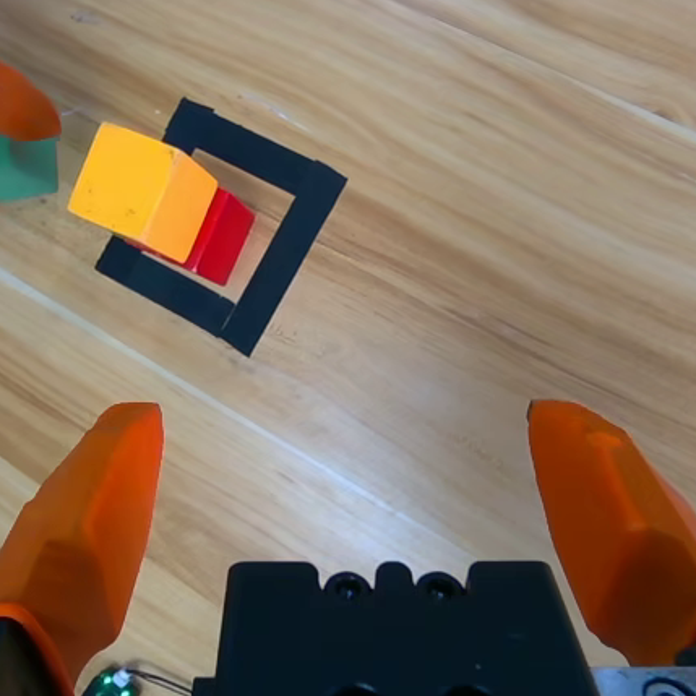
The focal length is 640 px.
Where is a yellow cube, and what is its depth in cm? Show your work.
Location: (143, 189)
Edges: (85, 163), (205, 217)
Apparent size = √((205 − 85)² + (217 − 163)²) = 132 px
True size ≈ 5.3 cm
Distance from the camera = focal length × true size ÷ apparent size = 640 × 5.3 ÷ 132 = 25.7 cm
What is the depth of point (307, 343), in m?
0.319
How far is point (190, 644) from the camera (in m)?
0.328
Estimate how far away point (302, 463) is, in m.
0.318
